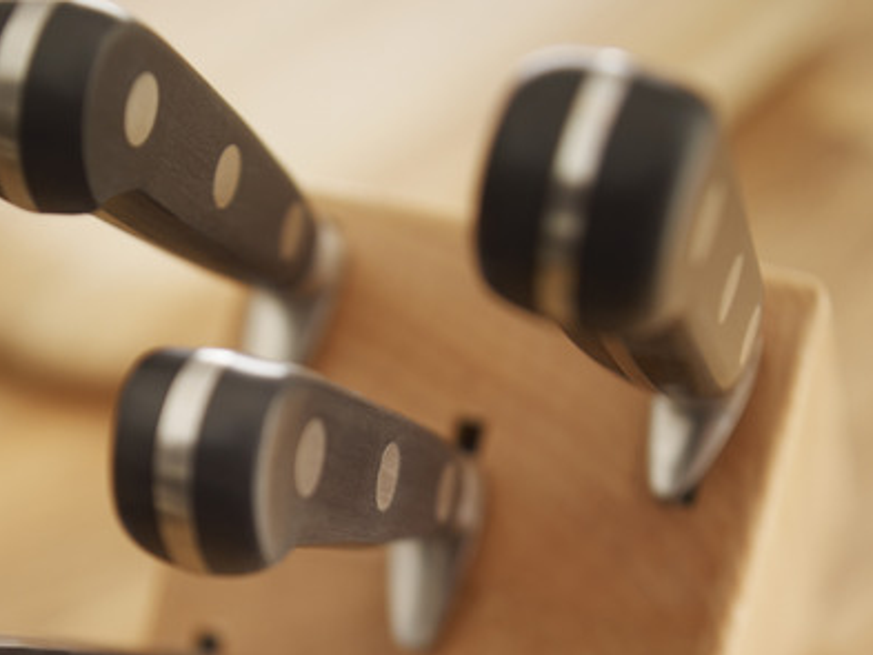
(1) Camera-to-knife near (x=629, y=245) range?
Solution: Around 42.7 centimetres
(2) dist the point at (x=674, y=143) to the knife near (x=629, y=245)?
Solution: Around 1.9 centimetres
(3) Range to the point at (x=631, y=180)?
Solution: Around 42.5 centimetres
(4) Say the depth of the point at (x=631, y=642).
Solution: Around 63.0 centimetres
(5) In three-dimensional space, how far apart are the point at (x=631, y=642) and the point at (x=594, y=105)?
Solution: Around 23.0 centimetres
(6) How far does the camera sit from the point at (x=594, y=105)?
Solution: Around 42.8 centimetres
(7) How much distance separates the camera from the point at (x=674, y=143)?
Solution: Around 42.4 centimetres
